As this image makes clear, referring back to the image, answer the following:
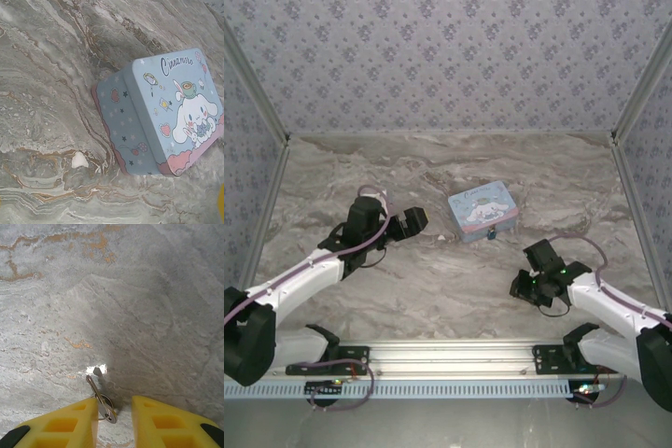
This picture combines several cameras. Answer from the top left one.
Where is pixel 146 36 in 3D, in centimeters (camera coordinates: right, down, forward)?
(6.1, -13.3, 39.5)

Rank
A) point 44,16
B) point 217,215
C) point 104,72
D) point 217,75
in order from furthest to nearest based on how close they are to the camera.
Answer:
point 217,75, point 217,215, point 104,72, point 44,16

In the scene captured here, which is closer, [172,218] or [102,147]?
[102,147]

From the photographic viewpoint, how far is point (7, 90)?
0.20 meters

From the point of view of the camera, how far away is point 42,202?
0.20 meters

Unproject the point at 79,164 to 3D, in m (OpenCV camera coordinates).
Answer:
(-0.036, 0.057, 0.242)

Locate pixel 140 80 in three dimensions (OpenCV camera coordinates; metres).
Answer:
(0.029, -0.031, 0.224)

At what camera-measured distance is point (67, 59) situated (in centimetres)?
26.3

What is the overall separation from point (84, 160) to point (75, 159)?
12mm

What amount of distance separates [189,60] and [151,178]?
170mm

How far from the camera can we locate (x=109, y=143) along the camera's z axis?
0.28 meters

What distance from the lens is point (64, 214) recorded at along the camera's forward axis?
0.713 ft

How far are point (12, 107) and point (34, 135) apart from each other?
0.03 metres

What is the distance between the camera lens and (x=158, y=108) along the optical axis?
0.758ft

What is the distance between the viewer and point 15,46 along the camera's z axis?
0.22 m

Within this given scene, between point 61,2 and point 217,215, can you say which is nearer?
point 61,2

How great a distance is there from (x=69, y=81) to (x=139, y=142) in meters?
0.11

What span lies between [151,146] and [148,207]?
0.12 meters

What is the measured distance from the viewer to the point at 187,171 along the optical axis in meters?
0.38

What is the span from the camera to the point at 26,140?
208 mm

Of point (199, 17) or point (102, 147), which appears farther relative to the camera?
point (199, 17)

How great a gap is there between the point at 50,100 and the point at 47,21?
97mm

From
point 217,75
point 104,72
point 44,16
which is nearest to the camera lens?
point 44,16
